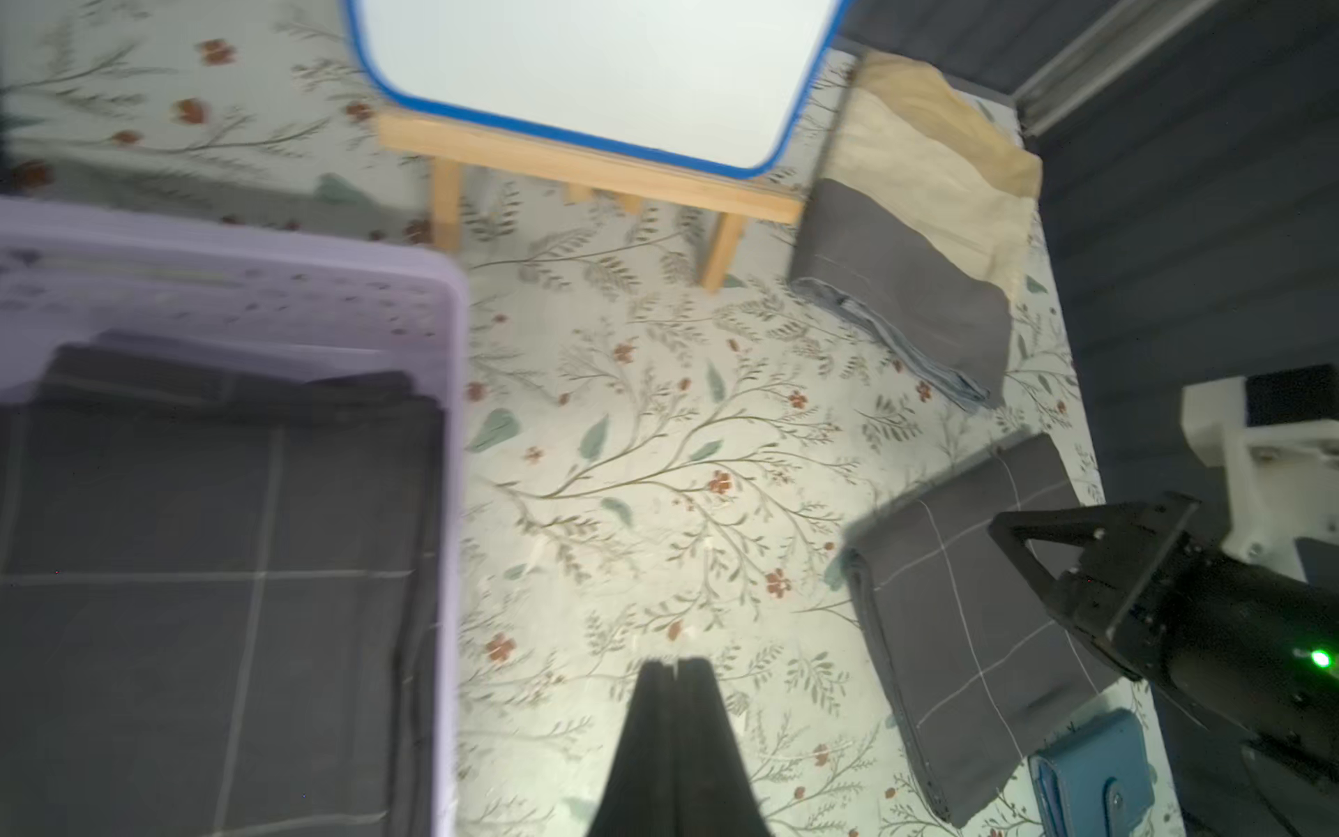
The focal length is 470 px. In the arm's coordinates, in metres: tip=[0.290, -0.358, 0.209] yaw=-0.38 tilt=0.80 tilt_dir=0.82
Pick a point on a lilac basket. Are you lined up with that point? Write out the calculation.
Lilac basket: at (452, 434)
Spot straight below the gripper: (550, 597)
Gap right in the picture ≈ -0.056 m
Gap up in the picture ≈ 0.069 m
Picture right, in the arm's axes = (cos(yaw), sin(yaw)) = (cos(-0.38), sin(-0.38)) = (0.929, -0.371)
Picture up, in the arm's axes = (-sin(yaw), cos(yaw)) = (0.371, 0.929)
Move = gap right × picture right + gap up × picture up = -0.056 × (0.929, -0.371) + 0.069 × (0.371, 0.929) = (-0.026, 0.085) m
Goal = tip + move = (0.290, -0.358) + (-0.026, 0.085) = (0.264, -0.273) m
Distance to move = √((-0.026)² + 0.085²) = 0.089 m
Lined up (within 0.02 m)? 0.089 ≥ 0.02, so no
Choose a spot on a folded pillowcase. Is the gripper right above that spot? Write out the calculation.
Folded pillowcase: at (203, 579)
Spot straight below the gripper: (550, 597)
Gap right in the picture ≈ -0.155 m
Gap up in the picture ≈ 0.013 m
Picture right, in the arm's axes = (cos(yaw), sin(yaw)) = (cos(-0.38), sin(-0.38)) = (0.929, -0.371)
Picture up, in the arm's axes = (-sin(yaw), cos(yaw)) = (0.371, 0.929)
Move = gap right × picture right + gap up × picture up = -0.155 × (0.929, -0.371) + 0.013 × (0.371, 0.929) = (-0.139, 0.070) m
Goal = tip + move = (0.290, -0.358) + (-0.139, 0.070) = (0.151, -0.288) m
Distance to move = √((-0.139)² + 0.070²) = 0.156 m
Lined up (within 0.02 m)? 0.156 ≥ 0.02, so no
